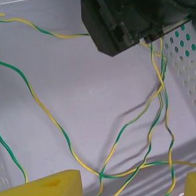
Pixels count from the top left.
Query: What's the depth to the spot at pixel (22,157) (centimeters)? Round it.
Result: 29
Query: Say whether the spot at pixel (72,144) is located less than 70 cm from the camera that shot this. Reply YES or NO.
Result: YES
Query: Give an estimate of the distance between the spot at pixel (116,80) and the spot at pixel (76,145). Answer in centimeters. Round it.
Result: 10
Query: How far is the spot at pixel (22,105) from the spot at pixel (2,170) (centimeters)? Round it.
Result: 8
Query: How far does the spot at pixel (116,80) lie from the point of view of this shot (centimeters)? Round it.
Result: 33
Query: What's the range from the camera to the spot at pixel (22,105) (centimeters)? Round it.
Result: 30
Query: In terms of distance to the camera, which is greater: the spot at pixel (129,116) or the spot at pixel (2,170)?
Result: spot at pixel (129,116)
